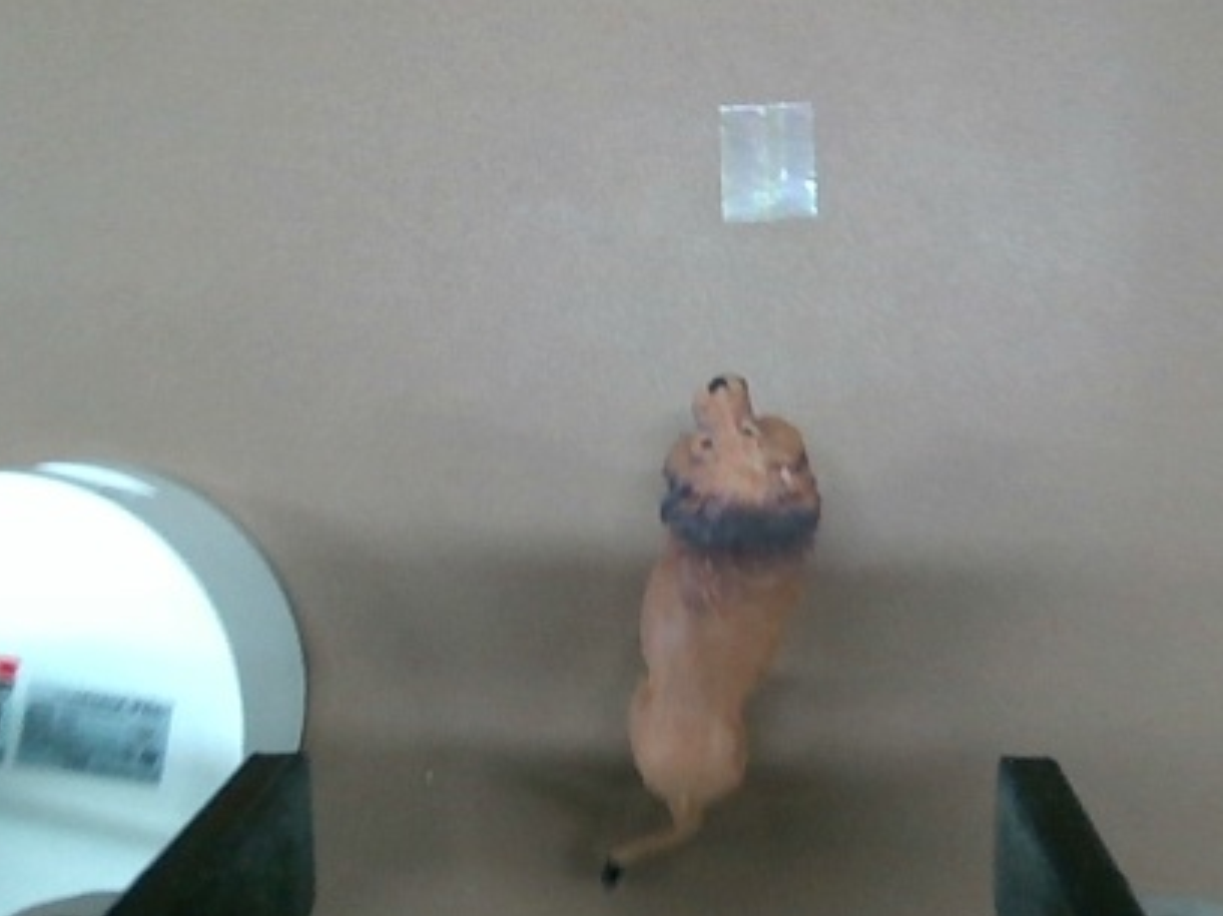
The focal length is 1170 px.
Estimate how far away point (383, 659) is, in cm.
29.3
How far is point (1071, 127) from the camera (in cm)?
29.6
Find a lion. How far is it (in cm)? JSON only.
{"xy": [743, 503], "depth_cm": 22.1}
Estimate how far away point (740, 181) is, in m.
0.30
